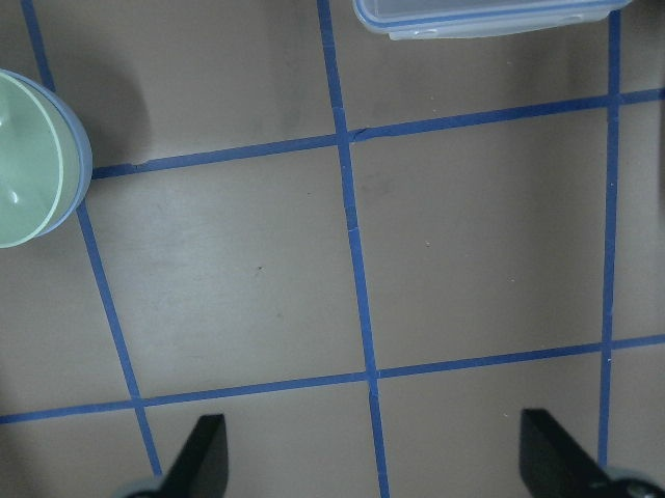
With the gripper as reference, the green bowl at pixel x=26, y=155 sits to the left.
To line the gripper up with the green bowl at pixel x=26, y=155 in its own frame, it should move 11.1 inches left and 4.3 inches up.
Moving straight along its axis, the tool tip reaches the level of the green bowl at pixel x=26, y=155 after 10.7 inches.
